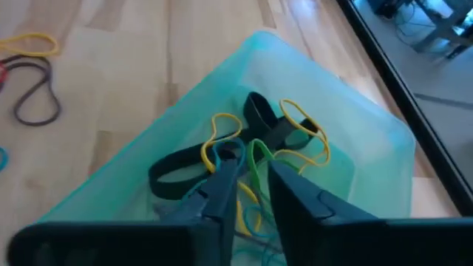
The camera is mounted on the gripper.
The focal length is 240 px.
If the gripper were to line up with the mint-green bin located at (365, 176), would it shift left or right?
Right, judging by the image.
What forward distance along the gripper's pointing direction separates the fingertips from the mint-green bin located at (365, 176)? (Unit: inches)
Around 5.5 inches forward.
